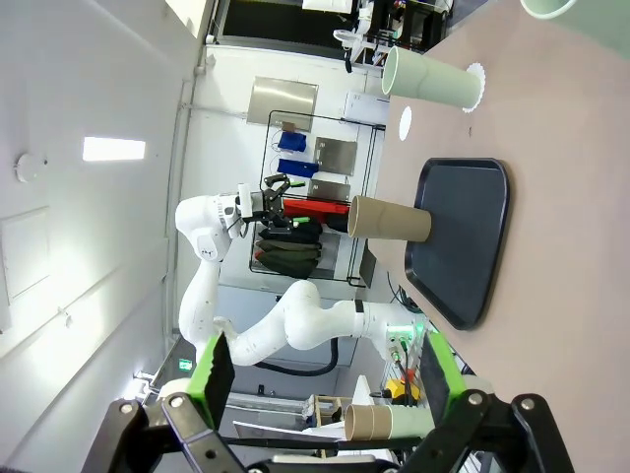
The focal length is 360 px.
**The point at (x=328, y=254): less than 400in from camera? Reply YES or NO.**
YES

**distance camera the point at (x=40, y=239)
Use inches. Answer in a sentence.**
Measured from the camera, the point at (x=40, y=239) is 75.6in away.

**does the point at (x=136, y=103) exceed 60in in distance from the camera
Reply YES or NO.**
YES

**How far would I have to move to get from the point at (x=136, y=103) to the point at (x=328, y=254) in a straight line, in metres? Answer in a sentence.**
From the point at (x=136, y=103) to the point at (x=328, y=254) it is 2.884m.

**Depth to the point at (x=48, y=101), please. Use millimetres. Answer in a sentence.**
Relative to the camera, the point at (x=48, y=101) sits at a depth of 1731mm.

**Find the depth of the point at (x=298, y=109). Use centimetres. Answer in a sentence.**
The point at (x=298, y=109) sits 413.6cm from the camera.

